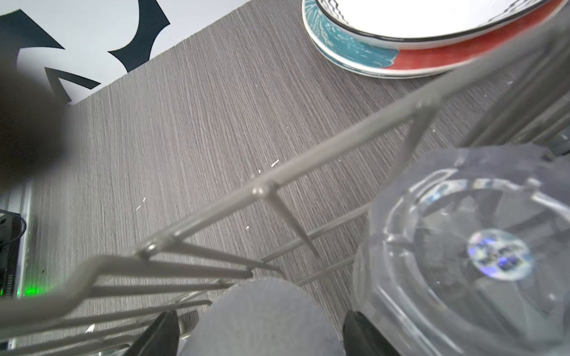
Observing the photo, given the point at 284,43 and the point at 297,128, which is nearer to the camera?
the point at 297,128

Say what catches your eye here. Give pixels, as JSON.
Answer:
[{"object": "clear drinking glass", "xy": [459, 292]}]

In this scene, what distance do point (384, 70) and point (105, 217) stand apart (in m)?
0.33

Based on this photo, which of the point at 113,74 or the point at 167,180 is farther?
the point at 113,74

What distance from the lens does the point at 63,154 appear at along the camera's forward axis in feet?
1.05

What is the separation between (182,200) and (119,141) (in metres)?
0.15

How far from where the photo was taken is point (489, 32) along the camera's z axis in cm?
17.2

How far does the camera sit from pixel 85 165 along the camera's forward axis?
11.93 inches

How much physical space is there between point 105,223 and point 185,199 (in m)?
0.11

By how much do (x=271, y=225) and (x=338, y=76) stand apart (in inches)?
6.50

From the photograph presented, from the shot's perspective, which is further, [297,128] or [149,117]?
[149,117]

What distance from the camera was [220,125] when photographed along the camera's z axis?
0.906 feet

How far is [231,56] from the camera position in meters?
0.32

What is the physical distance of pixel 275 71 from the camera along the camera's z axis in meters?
0.29

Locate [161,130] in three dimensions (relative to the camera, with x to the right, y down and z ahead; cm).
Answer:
(-16.3, -5.8, 29.6)

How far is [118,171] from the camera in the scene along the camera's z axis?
28.6cm

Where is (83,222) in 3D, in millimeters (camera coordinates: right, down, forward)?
(-252, 52, 268)

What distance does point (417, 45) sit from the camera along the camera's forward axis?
0.606 ft
